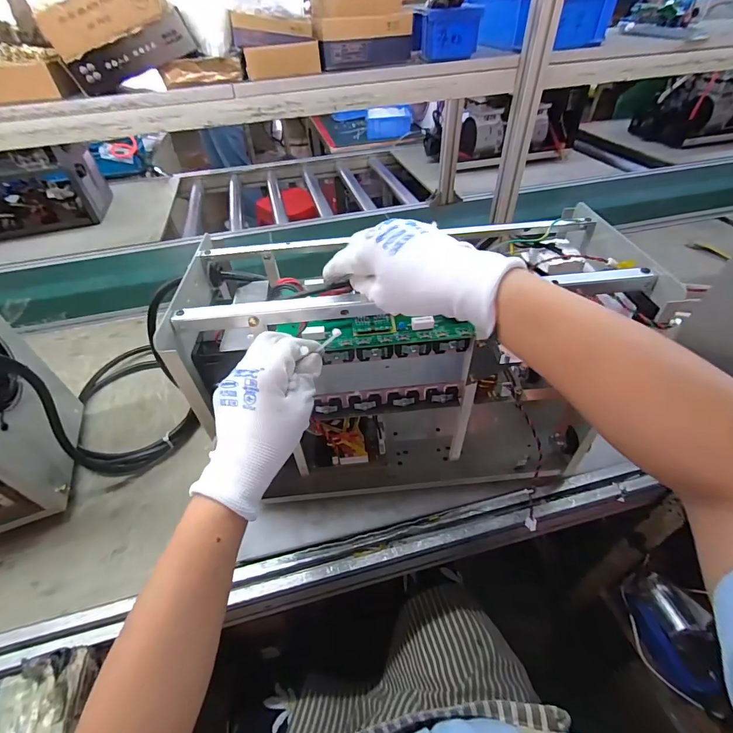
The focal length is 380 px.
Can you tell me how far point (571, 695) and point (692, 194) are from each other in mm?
1561

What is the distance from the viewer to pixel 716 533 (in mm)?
215

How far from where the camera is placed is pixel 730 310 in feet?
1.896

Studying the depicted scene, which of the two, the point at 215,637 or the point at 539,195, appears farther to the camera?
the point at 539,195

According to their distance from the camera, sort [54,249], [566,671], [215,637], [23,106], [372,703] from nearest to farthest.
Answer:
[215,637], [372,703], [23,106], [566,671], [54,249]

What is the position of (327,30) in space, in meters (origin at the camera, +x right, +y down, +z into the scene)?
(-0.069, -0.597, 0.669)

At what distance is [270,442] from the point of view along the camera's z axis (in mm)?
289

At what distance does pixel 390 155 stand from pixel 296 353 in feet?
5.459

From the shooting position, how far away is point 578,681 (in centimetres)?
99.9

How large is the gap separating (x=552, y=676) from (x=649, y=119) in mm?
2142

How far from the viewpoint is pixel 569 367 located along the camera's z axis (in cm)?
23.8

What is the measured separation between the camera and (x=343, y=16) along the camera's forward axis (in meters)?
0.674

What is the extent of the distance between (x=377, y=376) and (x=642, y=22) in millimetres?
1039

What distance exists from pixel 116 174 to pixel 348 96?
136.6 cm

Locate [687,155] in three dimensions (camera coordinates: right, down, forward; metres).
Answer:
(1.345, -0.884, 1.583)

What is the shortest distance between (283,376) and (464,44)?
0.776 meters

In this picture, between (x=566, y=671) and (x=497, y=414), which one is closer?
(x=497, y=414)

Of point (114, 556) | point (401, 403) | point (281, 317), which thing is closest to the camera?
point (281, 317)

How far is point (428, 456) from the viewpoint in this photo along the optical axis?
56.3 centimetres

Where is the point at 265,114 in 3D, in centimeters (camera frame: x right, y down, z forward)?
(-18.8, -46.9, 70.2)

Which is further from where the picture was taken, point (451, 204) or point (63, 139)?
point (451, 204)

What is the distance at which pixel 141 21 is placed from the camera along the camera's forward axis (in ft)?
1.936

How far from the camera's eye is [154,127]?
2.204 feet
